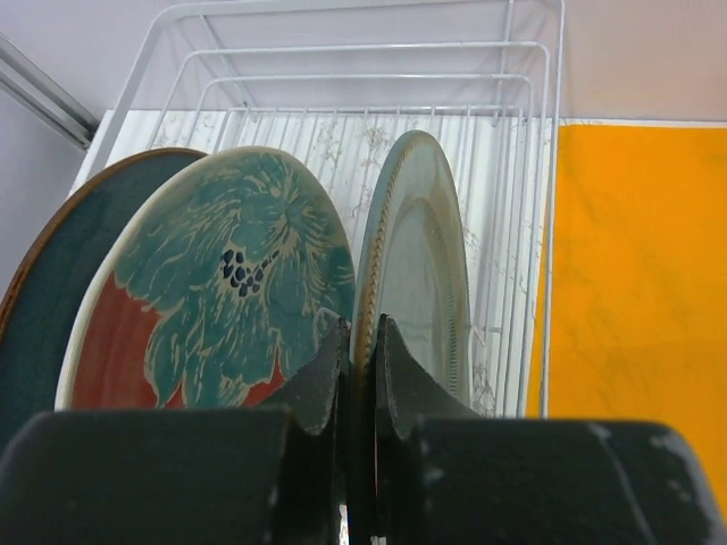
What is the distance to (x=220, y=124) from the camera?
45.2 centimetres

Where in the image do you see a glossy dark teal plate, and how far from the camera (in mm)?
(46, 285), 157 mm

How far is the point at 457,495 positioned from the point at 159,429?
0.022 m

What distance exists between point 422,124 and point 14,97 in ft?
1.357

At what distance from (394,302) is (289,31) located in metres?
0.273

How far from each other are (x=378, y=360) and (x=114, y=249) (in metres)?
0.097

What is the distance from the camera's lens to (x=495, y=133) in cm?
38.6

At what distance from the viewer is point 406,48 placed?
0.340m

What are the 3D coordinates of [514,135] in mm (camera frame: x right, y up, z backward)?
(124, 119, -381)

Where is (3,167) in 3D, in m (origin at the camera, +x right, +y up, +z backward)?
(-0.373, 0.109, -0.448)

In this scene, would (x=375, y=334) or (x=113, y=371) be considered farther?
(x=113, y=371)

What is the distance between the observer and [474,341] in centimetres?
32.9

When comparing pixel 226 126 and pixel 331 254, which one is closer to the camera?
pixel 331 254

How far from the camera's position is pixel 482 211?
0.363 m

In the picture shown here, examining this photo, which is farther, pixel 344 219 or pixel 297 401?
pixel 344 219

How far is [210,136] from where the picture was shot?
1.474 ft

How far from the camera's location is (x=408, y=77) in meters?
0.364

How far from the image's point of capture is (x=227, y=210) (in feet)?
0.668

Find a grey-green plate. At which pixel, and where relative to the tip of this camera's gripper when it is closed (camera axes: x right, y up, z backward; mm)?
[427, 250], offset (29, 30, -65)
